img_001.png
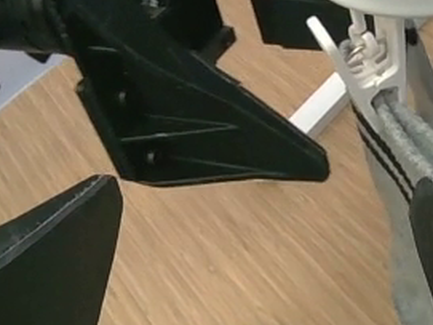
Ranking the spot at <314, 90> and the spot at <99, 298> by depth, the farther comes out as the spot at <314, 90>.
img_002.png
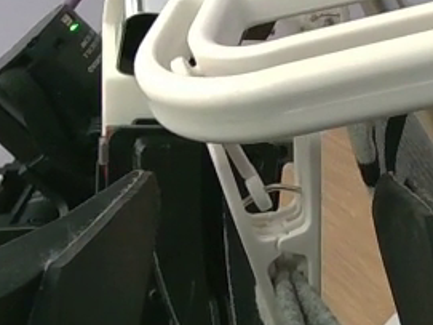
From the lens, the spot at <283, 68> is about 11.8 centimeters away.
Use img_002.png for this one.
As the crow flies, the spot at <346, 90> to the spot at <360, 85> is 0.3 centimeters.
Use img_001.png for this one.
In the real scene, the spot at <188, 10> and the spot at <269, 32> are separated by 4.7 centimeters, point to point.
